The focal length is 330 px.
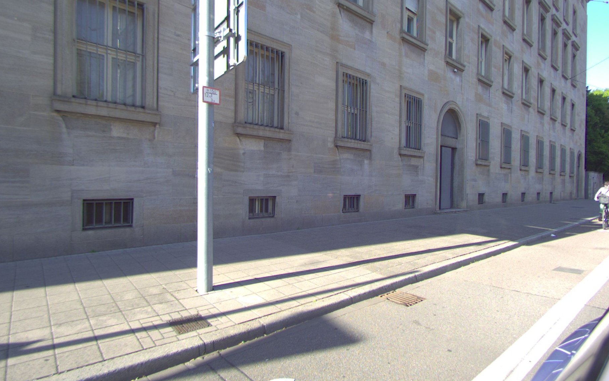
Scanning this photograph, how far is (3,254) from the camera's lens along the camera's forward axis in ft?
16.6

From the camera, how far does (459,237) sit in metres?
8.58

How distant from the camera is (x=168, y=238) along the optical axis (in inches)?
262

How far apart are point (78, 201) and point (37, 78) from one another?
201 centimetres

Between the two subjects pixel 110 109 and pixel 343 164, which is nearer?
pixel 110 109

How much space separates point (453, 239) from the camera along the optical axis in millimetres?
8215

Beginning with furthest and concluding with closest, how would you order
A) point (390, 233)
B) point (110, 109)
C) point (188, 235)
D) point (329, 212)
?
point (329, 212) > point (390, 233) > point (188, 235) > point (110, 109)

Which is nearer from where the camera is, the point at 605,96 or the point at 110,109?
the point at 110,109

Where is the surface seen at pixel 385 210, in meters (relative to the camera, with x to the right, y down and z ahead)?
(2.78, 0.68, 11.41)

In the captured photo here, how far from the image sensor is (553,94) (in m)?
24.8

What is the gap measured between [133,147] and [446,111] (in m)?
12.7

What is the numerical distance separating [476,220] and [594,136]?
41338 millimetres

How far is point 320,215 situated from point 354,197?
71.5 inches

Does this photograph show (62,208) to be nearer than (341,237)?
Yes

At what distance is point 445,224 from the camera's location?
1070cm

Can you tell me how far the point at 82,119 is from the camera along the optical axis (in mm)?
5667

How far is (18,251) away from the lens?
5.16 metres

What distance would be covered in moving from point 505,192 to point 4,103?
2143cm

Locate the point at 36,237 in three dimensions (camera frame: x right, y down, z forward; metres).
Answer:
(-4.33, 0.73, 5.30)

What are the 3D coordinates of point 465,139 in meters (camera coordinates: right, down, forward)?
(7.50, -2.31, 15.44)

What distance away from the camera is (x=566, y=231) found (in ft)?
36.1

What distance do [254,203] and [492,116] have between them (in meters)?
14.9

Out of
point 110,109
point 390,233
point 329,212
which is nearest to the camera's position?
point 110,109
